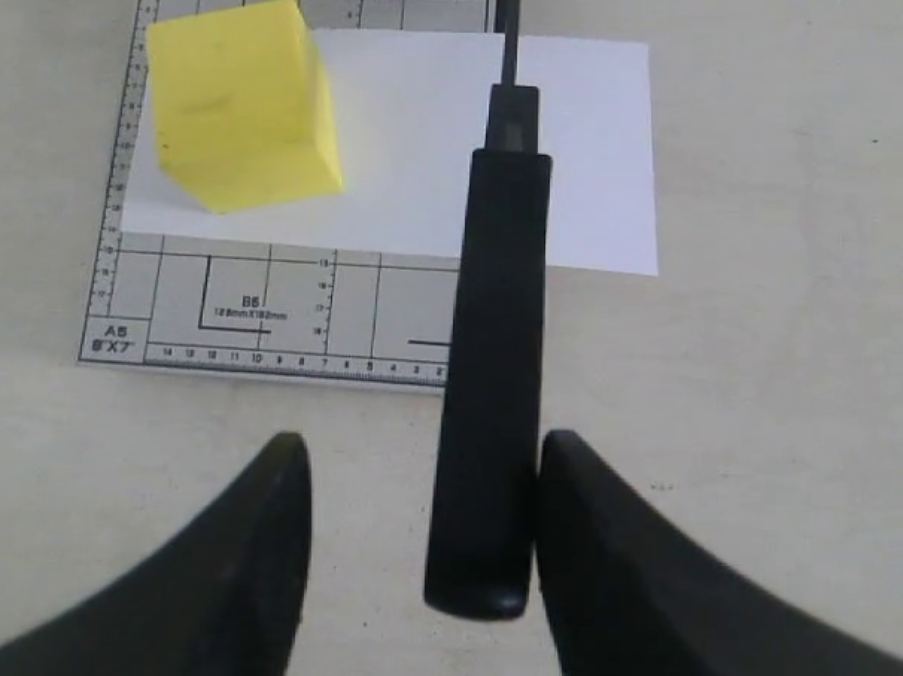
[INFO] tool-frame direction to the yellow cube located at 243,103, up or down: up
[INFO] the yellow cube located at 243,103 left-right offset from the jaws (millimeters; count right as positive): -67
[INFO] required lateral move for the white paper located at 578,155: right
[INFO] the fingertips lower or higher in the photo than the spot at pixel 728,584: higher
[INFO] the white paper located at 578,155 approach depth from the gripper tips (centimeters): 24
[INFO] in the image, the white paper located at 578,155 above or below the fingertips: above
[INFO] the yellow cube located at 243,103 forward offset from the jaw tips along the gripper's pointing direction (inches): 7
